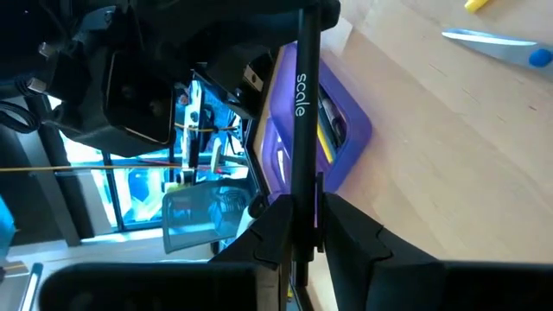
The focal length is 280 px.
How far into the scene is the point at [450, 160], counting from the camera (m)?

That's 0.238 metres.

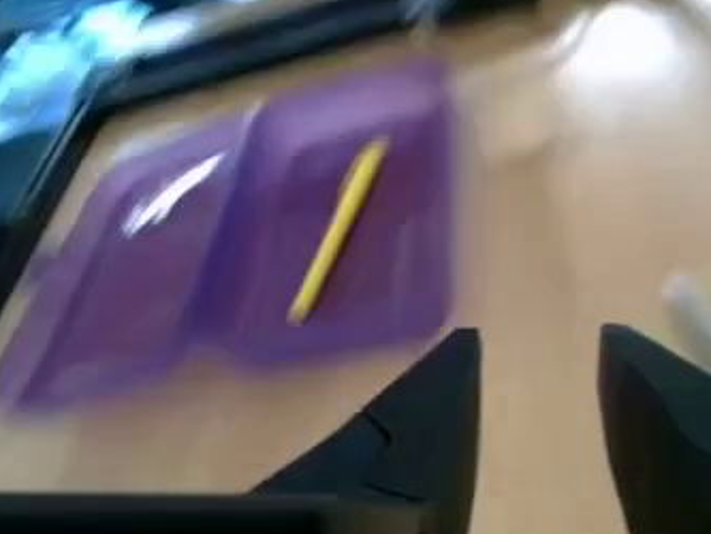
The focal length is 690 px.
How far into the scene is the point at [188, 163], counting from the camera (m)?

That's 0.563 metres.

